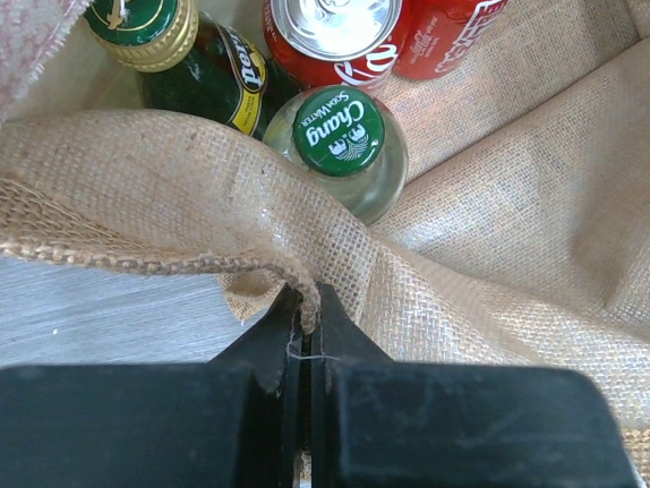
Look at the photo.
Prompt: Give me the depth of the green Chang cap located at (339, 131). [cm] Roughly is fine. Digits only.
Response: 13

Prompt: The gold-and-green cap located at (148, 13) vs the surface at (468, 391), which is nearer the lens?
Response: surface at (468, 391)

Prompt: What's the additional depth of the surface at (369, 268) compared with the surface at (32, 217), in cm? Roughly is fine. Digits only.
Response: 5

Prompt: What depth does the camera see the surface at (178, 239) at, in cm? Roughly is fine. Digits only.
Response: 12

Prompt: How far away does the surface at (326, 70) sit from the point where this was shot, in cm? Roughly is fine. Digits only.
Response: 18

